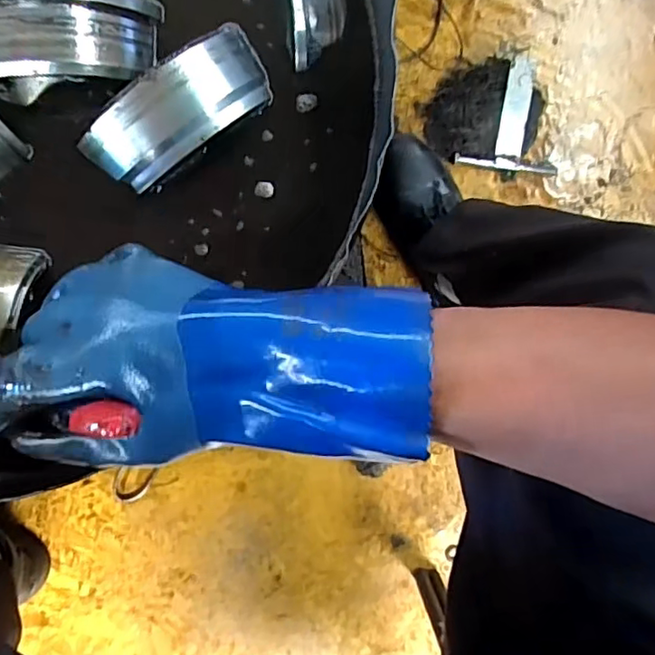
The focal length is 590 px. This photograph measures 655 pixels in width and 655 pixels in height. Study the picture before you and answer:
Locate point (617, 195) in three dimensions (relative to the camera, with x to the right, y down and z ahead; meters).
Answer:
(0.414, -0.188, 0.839)

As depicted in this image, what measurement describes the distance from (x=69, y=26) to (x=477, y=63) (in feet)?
1.884

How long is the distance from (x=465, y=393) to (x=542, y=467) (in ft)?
0.167

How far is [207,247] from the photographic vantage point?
42.0 cm

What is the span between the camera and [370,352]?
256mm

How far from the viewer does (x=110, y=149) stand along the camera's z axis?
1.310ft

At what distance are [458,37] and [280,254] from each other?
55.7cm

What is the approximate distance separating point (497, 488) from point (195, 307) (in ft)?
0.902

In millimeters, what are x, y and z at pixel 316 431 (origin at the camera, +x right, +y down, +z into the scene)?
(-5, 48, 272)

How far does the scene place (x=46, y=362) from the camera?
0.263 m

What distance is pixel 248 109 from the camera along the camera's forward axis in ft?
1.385

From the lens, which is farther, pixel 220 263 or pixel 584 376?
pixel 220 263

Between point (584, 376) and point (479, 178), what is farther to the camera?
point (479, 178)

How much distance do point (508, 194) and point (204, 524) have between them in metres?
0.615

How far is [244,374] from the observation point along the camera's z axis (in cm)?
26.4

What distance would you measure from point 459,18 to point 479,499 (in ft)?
2.154

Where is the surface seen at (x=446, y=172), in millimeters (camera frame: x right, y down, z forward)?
(156, -203, 770)

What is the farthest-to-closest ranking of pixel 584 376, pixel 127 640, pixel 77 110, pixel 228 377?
1. pixel 127 640
2. pixel 77 110
3. pixel 228 377
4. pixel 584 376

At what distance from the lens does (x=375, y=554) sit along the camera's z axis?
811mm

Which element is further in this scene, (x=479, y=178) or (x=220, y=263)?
(x=479, y=178)

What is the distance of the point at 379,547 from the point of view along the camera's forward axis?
0.812m

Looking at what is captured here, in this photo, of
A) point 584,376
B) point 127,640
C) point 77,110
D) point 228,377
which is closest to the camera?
point 584,376

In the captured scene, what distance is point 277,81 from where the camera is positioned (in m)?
0.424
